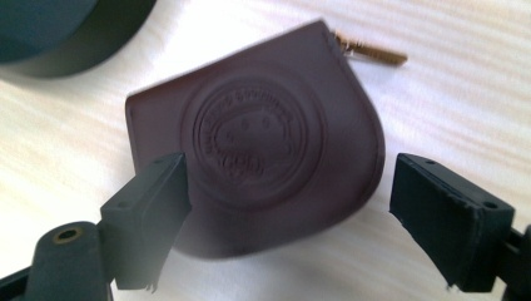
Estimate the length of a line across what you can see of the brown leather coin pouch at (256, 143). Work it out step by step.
Actual size ≈ 8.3 cm
Edge pixels: (223, 60), (295, 239)
Size in the image = √((295 − 223)² + (239 − 60)²) = 193 px
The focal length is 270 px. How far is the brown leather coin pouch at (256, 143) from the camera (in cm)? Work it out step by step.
Depth = focal length × actual size ÷ size in the image = 270 × 8.3 ÷ 193 = 11.6 cm
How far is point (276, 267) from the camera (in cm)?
14.2
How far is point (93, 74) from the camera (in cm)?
15.6
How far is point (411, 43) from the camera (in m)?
0.13
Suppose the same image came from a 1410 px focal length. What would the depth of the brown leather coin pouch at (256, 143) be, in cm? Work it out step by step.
Depth = focal length × actual size ÷ size in the image = 1410 × 8.3 ÷ 193 = 60.6 cm
